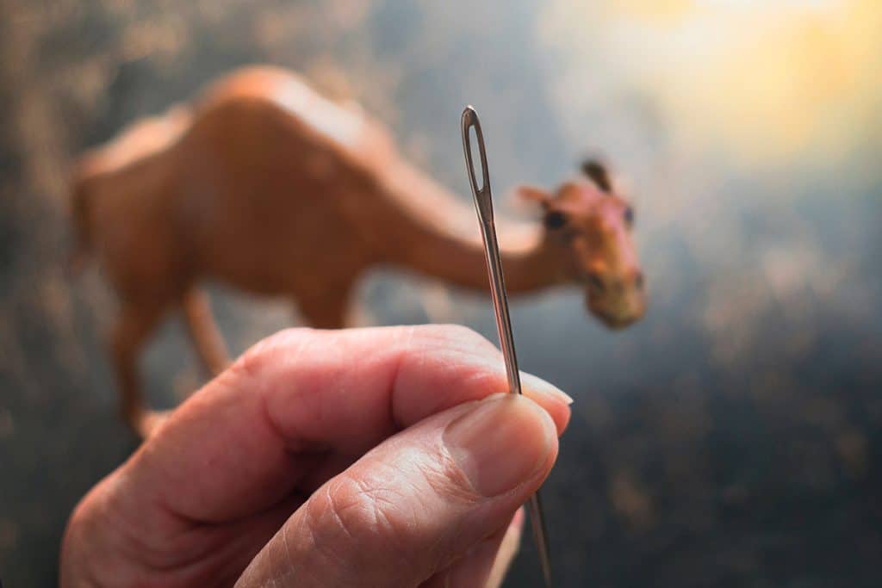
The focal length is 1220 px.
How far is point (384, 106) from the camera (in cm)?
33.1
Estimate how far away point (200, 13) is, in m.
0.373
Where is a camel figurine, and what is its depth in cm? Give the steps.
Pixel: (309, 217)
Endpoints: (71, 204), (627, 234)
Span in the image = √((627 − 71)² + (234 − 204)²) = 557 px
Real span ≈ 13.5 cm
Depth = focal length × real span ÷ span in the image = 1220 × 13.5 ÷ 557 = 29.6 cm
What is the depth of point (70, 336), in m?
0.373
